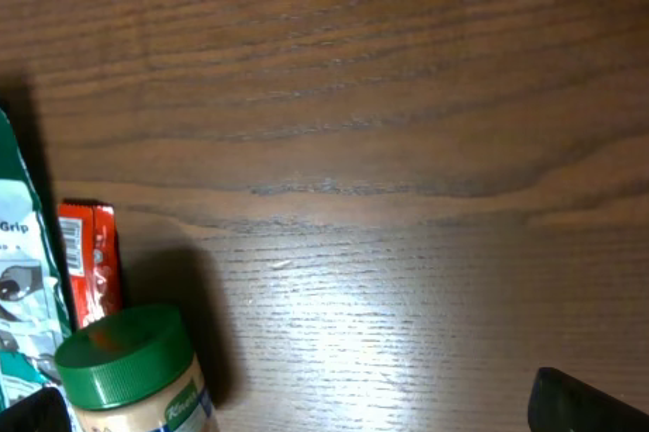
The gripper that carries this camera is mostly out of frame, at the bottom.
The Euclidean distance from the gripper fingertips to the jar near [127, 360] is five inches.
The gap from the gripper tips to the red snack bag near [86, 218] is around eight inches.
